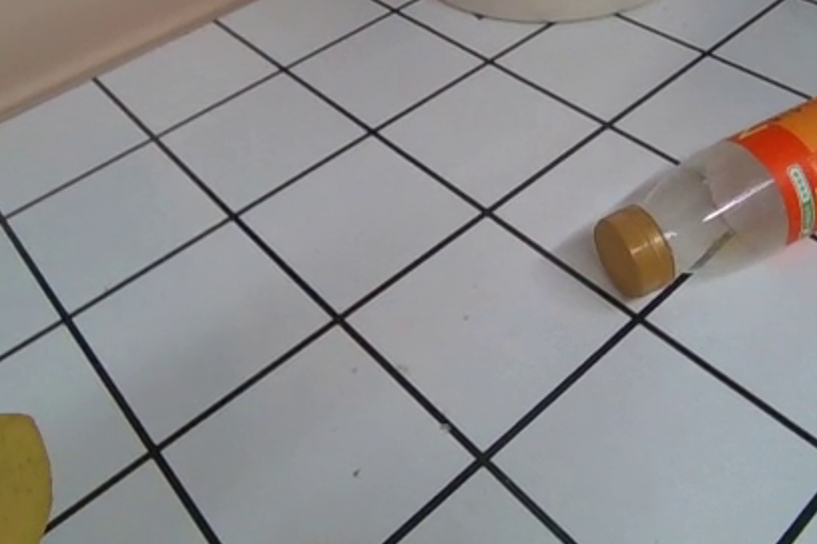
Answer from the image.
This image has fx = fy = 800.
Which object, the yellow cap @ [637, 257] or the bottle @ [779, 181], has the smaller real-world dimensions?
yellow cap
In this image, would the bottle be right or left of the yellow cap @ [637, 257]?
right
